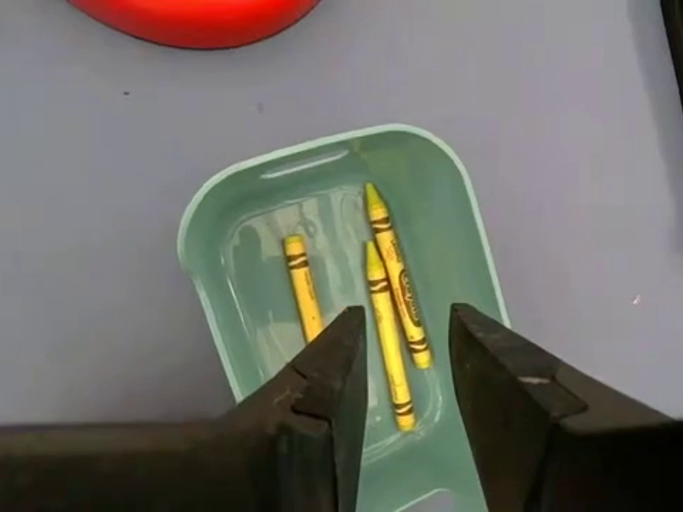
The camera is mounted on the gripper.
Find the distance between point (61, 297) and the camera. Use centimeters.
Point (61, 297) sits about 19 centimeters away.
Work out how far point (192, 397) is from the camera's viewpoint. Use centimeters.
About 20 centimeters from the camera.
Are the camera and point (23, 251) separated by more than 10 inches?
no
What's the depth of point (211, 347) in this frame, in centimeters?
Its depth is about 20 centimeters.
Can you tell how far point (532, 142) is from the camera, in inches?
The camera is 9 inches from point (532, 142).
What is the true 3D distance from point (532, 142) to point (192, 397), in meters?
0.21 meters or so.
